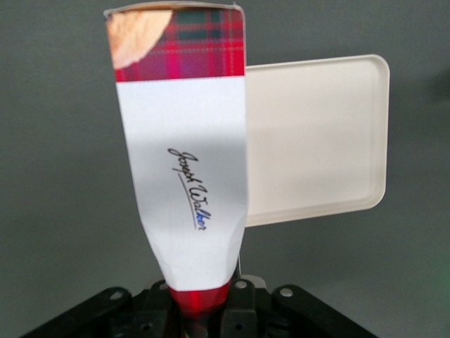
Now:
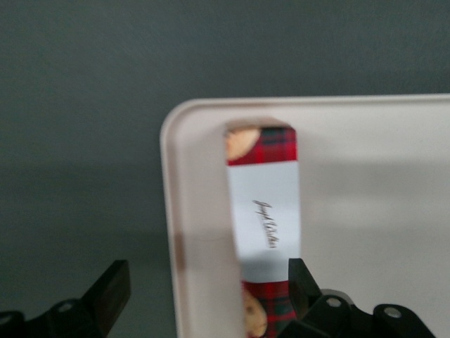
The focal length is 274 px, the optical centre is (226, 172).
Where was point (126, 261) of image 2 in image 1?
on the gripper
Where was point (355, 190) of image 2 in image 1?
[275, 116]
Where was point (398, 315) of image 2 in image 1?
on the gripper
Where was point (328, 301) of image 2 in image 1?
on the gripper
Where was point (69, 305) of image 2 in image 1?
on the gripper
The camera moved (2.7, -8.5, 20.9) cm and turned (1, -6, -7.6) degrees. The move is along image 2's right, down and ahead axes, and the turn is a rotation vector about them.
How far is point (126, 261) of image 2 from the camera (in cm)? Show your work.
Same point in image 1: it moves with the camera, so can't triangulate
Depth by eye ≈ 14.5 cm
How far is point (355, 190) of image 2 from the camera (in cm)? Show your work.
Same point in image 1: (275, 116)
Lens distortion: small
Corrected for the turn = (275, 116) rotated by (-1, 6, 7.6) degrees = (312, 129)
Parallax in y = 129 − 190 = -61 px
Pixels from centre = 129 − 172 = -43 px
Depth = (focal length × move down − pixels from centre × move ahead) ÷ parallax = (274 × (-8.5) − (-43) × 20.9) ÷ (-61) = (-2329 − (-898.7)) ÷ (-61) = -1430.3 ÷ (-61) = 23.4 cm
